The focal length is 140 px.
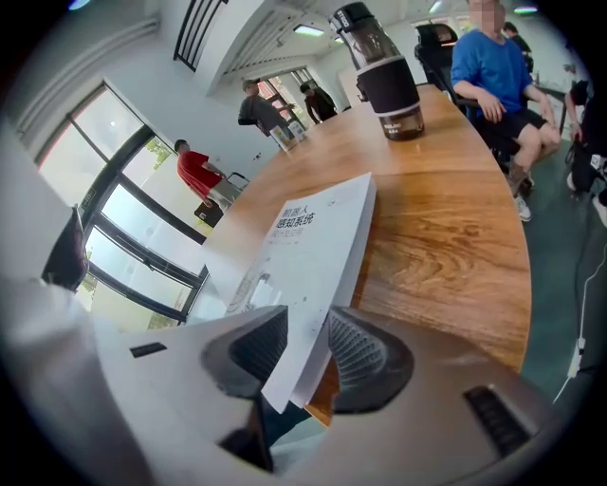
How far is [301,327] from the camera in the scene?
0.403 feet

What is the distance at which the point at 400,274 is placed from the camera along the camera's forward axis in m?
0.116

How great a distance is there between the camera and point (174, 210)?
1.998 m

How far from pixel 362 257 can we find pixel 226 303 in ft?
0.862

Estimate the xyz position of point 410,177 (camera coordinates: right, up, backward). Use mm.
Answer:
(144, 82, -165)

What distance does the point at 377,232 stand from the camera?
0.509 feet

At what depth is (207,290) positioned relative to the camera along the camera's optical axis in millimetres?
2196

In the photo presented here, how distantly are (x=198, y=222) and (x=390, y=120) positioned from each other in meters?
3.084

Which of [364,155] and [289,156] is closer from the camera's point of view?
[364,155]

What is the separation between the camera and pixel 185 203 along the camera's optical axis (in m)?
2.136

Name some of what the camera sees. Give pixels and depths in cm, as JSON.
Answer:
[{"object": "book", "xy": [313, 237], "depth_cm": 18.5}]

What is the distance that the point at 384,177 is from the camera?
19.3 centimetres

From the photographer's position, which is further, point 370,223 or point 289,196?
point 289,196

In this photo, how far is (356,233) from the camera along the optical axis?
0.148 m

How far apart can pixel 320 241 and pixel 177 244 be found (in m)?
3.060

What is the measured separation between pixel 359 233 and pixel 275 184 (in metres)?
0.409

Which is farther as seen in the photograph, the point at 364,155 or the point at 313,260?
the point at 364,155

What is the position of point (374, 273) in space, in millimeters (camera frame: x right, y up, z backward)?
(68, -37, -132)
